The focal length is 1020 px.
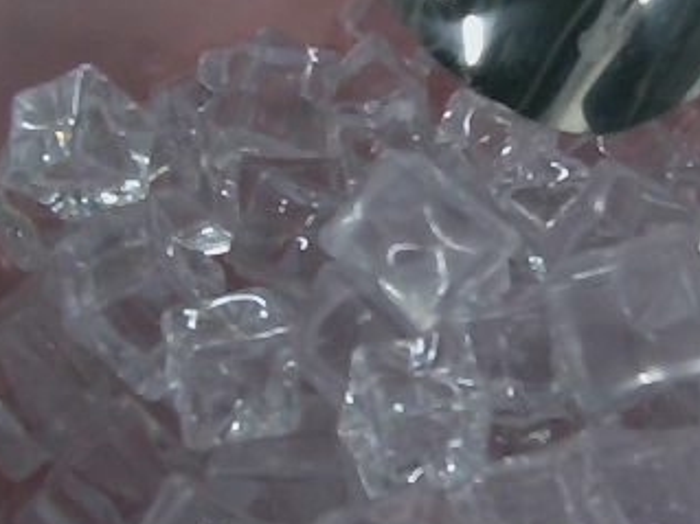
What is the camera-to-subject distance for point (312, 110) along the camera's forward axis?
21.0 centimetres

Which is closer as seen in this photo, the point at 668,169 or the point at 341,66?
the point at 668,169

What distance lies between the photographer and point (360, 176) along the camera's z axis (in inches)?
7.78

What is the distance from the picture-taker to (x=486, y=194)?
0.187 meters

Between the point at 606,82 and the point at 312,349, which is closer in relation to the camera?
the point at 606,82

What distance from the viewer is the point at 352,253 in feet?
0.592

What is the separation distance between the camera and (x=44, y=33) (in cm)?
20.7

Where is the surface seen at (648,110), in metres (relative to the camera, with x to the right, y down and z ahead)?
(0.045, -0.023, 0.151)

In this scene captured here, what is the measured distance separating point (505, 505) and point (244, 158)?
87mm

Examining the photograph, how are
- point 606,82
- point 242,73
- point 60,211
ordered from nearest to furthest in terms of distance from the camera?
point 606,82 < point 60,211 < point 242,73

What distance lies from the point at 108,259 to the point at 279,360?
0.118 feet

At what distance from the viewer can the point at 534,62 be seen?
0.143 metres

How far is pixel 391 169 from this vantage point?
0.187 meters

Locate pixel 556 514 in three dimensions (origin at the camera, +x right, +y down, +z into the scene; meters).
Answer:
(0.030, 0.036, 0.146)

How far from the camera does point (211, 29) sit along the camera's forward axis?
0.230m

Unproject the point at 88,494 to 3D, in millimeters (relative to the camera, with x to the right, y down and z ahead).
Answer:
(-41, 37, 164)

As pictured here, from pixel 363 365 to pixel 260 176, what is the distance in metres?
0.048

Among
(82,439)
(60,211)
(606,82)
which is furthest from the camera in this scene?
(60,211)

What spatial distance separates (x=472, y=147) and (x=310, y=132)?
33 mm

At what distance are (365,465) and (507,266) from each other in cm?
4.5

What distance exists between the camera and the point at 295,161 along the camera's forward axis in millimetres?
200

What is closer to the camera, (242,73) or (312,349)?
(312,349)

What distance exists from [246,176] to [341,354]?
1.68 inches
